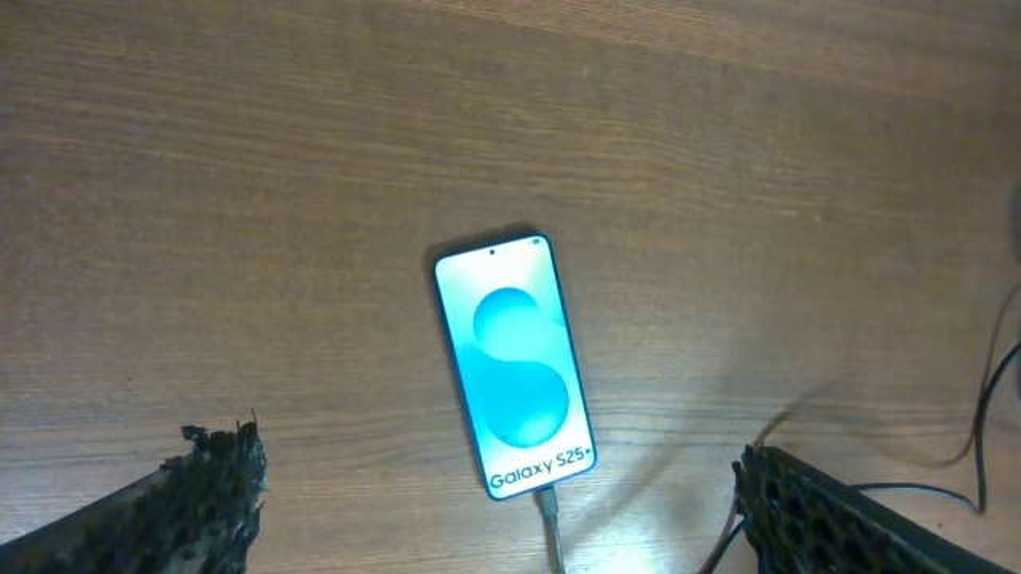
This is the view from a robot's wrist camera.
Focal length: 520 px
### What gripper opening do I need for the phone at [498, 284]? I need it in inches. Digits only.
2.9

